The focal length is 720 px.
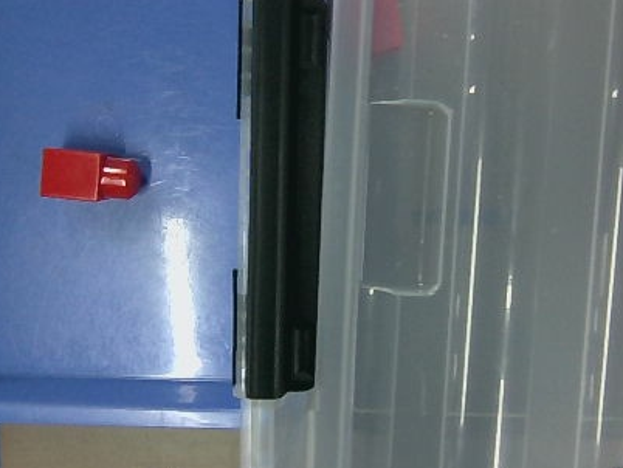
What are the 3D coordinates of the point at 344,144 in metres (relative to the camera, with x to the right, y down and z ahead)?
(0.015, -0.040, 0.318)

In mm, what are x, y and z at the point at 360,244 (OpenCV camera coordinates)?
(22, 5, 325)

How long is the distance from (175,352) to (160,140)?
0.479 ft

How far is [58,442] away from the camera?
1.679 ft

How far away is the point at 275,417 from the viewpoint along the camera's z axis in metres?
0.326

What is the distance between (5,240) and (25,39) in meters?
0.136

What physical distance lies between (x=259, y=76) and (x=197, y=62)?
18.3 cm

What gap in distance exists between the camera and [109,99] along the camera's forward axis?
1.581 ft

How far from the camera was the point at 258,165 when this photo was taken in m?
0.314

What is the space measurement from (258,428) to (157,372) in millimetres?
194

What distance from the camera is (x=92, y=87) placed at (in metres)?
0.481

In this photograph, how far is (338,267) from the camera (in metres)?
0.324

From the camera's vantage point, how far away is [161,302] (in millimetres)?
497

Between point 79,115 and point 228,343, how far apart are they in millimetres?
183

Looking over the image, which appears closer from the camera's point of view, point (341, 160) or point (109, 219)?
point (341, 160)

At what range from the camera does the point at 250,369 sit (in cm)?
32.3

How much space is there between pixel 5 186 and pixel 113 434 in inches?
7.31

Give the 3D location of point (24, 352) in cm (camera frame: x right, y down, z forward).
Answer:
(-19.8, 8.2, 50.5)

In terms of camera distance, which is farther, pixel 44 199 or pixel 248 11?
pixel 44 199

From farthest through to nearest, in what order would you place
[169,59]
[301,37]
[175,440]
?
[175,440], [169,59], [301,37]

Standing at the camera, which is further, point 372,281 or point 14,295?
point 14,295

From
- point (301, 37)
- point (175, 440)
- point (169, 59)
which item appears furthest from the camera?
point (175, 440)

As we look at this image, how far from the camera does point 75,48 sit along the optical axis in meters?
0.478
